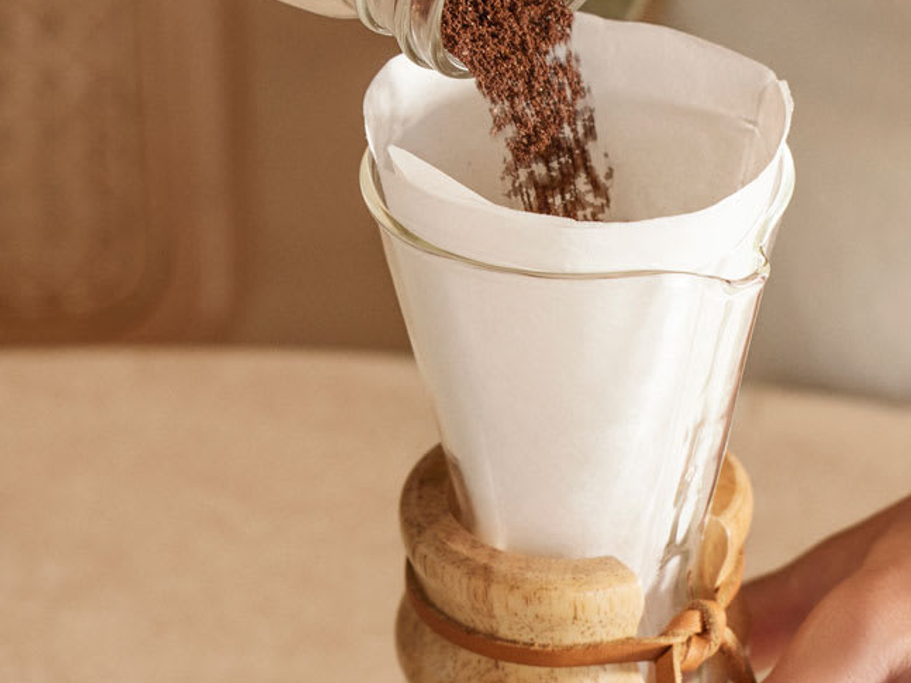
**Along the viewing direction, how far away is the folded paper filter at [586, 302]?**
I'd estimate 53.8 centimeters.

